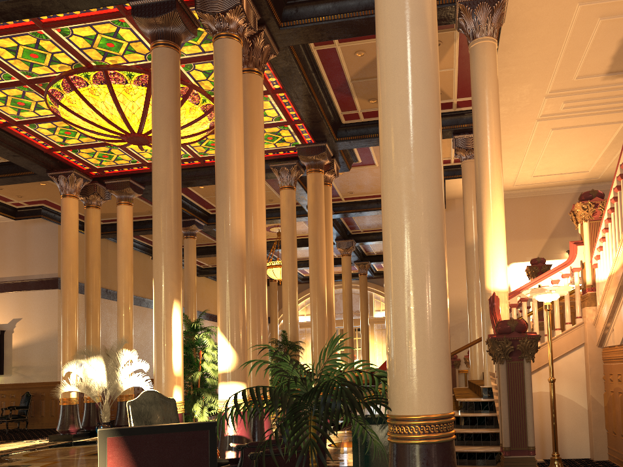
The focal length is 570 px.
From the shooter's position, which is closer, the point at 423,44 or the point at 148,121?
the point at 423,44

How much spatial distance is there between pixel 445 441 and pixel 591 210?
199 inches

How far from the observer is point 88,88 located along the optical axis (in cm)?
1006

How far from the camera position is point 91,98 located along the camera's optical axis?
10213 mm

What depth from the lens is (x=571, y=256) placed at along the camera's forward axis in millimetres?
6934

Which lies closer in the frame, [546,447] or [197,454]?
[197,454]

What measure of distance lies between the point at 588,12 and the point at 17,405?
1681 cm

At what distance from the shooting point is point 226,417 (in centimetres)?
296

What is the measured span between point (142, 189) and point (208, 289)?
1346 cm

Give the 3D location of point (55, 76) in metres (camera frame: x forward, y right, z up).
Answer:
(10.16, -4.12, 2.44)

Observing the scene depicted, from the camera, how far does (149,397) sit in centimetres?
530

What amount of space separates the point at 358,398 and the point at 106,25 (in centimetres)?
758

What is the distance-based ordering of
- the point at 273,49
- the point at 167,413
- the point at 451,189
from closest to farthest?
the point at 167,413 → the point at 273,49 → the point at 451,189

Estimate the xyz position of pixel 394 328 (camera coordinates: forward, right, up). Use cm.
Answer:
(295, 44, -50)

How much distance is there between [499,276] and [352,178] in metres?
8.52

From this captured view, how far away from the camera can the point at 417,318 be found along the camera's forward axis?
2896 mm

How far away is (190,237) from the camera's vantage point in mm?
17221

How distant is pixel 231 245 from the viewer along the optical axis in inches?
275

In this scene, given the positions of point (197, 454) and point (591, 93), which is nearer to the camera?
point (197, 454)

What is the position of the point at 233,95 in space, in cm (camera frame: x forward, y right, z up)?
(746, -96, 164)

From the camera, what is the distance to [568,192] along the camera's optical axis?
53.7 feet

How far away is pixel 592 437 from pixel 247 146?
19.2 ft

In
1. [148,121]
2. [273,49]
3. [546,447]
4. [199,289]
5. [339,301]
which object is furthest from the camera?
[339,301]
